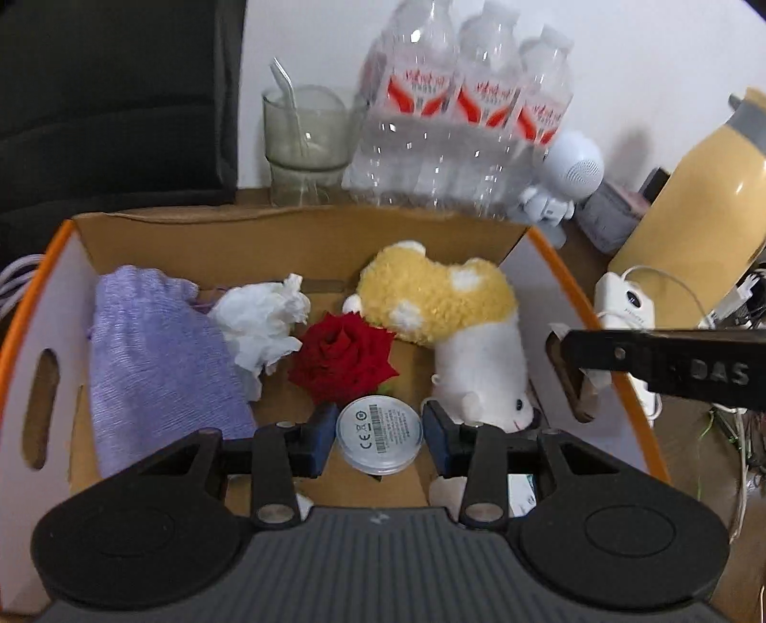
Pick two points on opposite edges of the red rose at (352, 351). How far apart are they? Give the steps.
Physical size ≈ 5.2 cm
Opposite edges: (310, 396), (376, 327)
Size in pixels = √((376 - 310)² + (396 - 327)²) = 95 px
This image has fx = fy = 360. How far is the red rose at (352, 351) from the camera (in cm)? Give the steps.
Distance = focal length × physical size / size in pixels = 360 × 5.2 / 95 = 19.7 cm
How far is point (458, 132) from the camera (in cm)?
26.8
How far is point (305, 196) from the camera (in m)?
0.28
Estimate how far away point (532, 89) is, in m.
0.25
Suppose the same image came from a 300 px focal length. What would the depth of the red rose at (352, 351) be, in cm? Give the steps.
Distance = focal length × physical size / size in pixels = 300 × 5.2 / 95 = 16.4 cm
